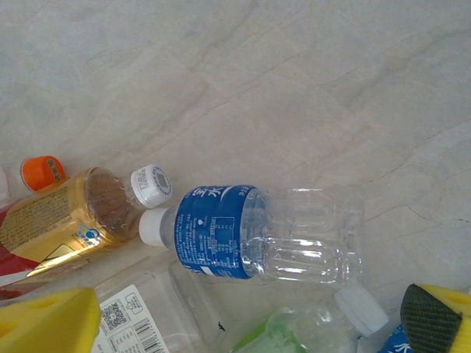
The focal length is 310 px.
In the photo, is the blue-labelled bottle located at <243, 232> right or left of the orange cap located at <42, 172>?
Right
Moving the orange cap located at <42, 172> toward the blue-labelled bottle: up or down, as seen in the picture?
Down
